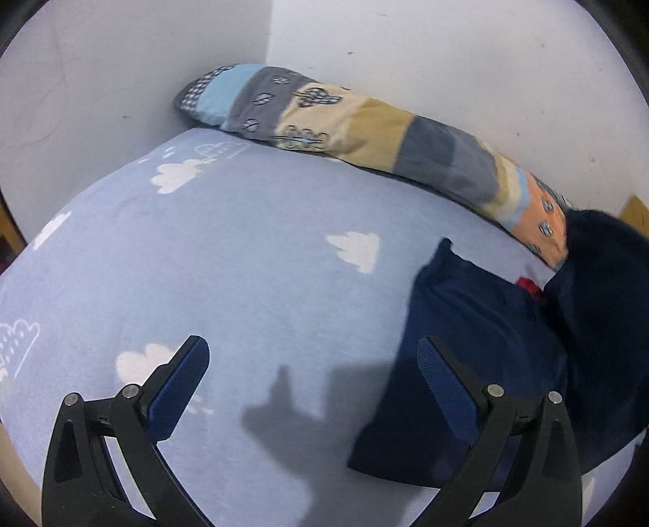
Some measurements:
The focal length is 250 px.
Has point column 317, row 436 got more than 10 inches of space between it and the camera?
No
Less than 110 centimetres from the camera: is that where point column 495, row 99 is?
Yes
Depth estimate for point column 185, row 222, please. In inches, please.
~12.4 inches
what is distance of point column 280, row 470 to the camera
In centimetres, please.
~14.5 centimetres
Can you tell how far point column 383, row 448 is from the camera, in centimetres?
~15.3 centimetres
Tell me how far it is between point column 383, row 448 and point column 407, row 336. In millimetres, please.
~108 millimetres
